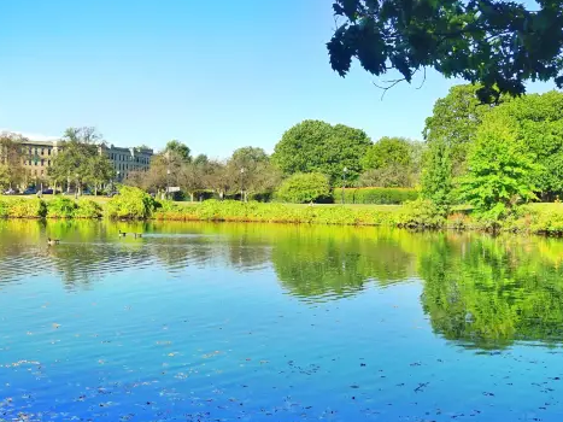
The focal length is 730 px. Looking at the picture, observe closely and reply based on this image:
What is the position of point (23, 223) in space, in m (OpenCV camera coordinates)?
(-26.82, 1.33, 73.62)

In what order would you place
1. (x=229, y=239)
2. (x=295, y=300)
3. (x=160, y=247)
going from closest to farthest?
1. (x=295, y=300)
2. (x=160, y=247)
3. (x=229, y=239)

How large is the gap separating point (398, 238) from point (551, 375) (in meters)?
45.1

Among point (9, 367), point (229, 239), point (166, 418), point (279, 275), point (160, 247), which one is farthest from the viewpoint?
point (229, 239)

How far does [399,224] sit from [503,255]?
30.9 meters

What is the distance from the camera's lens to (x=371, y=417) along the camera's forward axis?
38.7 ft

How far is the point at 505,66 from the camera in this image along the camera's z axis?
7.27 m

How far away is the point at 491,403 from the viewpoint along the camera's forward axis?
42.2 ft

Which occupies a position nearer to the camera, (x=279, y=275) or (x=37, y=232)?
(x=279, y=275)

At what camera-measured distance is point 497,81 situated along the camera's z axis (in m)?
7.29

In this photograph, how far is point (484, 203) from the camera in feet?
221

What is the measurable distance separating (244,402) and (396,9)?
7860mm

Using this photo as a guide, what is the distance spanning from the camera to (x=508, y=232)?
66072 mm

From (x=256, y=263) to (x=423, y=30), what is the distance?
3134 cm

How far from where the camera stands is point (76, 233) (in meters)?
58.4

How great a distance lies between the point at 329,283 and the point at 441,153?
160ft

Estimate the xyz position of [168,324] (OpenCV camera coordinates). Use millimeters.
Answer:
(-3074, 3083, 19529)

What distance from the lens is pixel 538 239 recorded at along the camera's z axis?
59001 mm

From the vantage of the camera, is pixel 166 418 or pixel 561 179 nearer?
pixel 166 418

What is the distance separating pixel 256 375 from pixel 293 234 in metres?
49.3

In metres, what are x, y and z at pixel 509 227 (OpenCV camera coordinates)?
(19.73, 1.40, 65.43)

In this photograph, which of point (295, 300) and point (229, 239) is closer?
point (295, 300)

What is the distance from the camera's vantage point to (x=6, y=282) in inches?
1063
